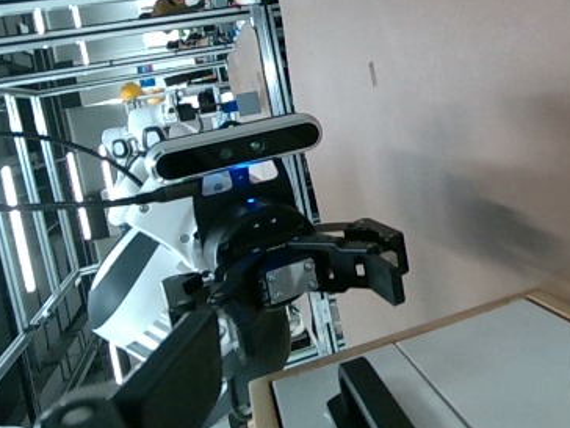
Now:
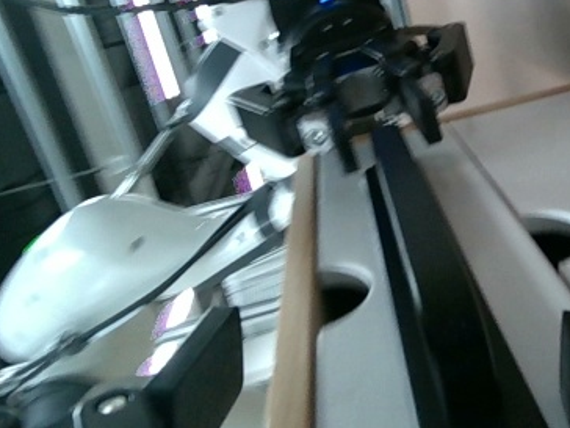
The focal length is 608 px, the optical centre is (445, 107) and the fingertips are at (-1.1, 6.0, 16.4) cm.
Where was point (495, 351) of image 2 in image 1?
out of view
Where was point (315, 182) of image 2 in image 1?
[278, 413]
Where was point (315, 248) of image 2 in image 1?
out of view
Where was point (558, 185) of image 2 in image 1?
[511, 409]
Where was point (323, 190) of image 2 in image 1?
[287, 426]
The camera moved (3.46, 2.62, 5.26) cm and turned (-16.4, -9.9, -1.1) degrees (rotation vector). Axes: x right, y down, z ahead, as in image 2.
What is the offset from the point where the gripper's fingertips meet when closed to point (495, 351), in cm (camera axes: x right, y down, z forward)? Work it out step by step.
In image 1: out of view, so can't triangulate
Depth ≈ 15.4 cm
Right of the camera = (x - centre x) * depth / focal length = (495 - 445) * 15.4 / 608 = 1.3 cm
Down from the camera = (y - centre y) * depth / focal length = (351 - 107) * 15.4 / 608 = 6.2 cm
From the fingertips = (right, down, depth) - fingertips = (1.3, 6.2, 15.4) - (-1.1, 6.0, 16.4) = (2.4, 0.2, -1.0) cm
Between the fingers? maybe
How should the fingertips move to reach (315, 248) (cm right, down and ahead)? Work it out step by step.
In image 1: out of view, so can't triangulate
Depth ≈ 24.3 cm
Right of the camera = (x - centre x) * depth / focal length = (315 - 445) * 24.3 / 608 = -5.2 cm
Down from the camera = (y - centre y) * depth / focal length = (248 - 107) * 24.3 / 608 = 5.6 cm
From the fingertips = (right, down, depth) - fingertips = (-5.2, 5.6, 24.3) - (-1.1, 6.0, 16.4) = (-4.1, -0.4, 7.9) cm
Between the fingers? no
